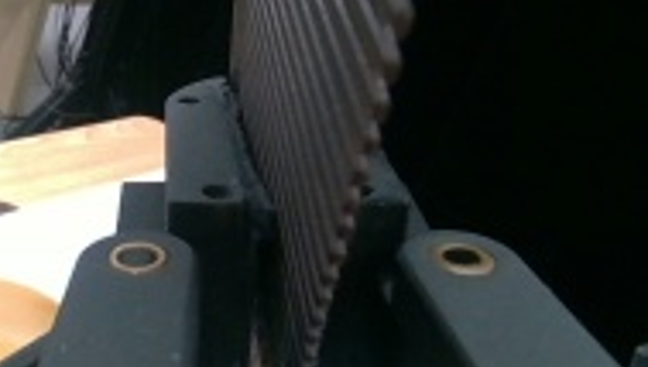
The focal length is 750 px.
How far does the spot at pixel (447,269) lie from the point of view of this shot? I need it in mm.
About 79 millimetres from the camera.
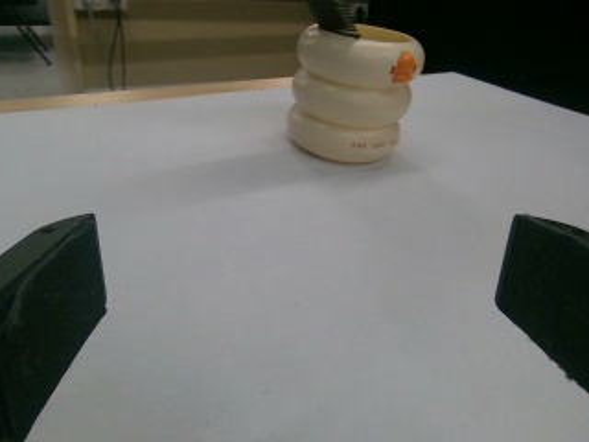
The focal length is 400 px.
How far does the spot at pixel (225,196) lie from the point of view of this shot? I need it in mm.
About 285 millimetres from the camera.
